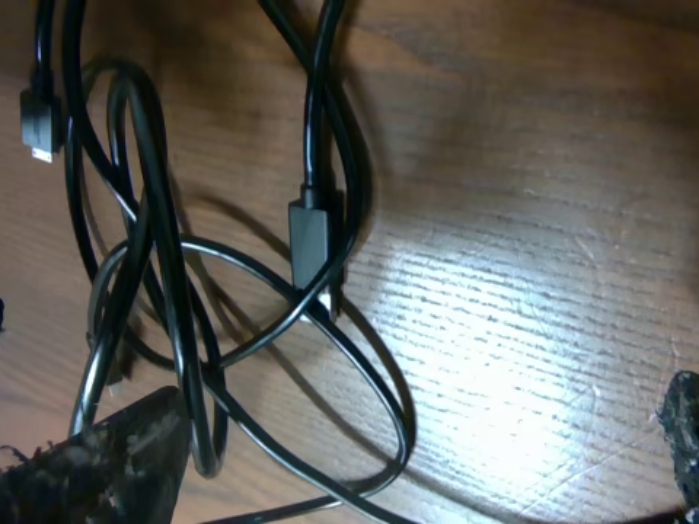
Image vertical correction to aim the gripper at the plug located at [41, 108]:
Up
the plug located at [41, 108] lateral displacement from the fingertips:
127 mm to the left
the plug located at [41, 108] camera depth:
158 mm
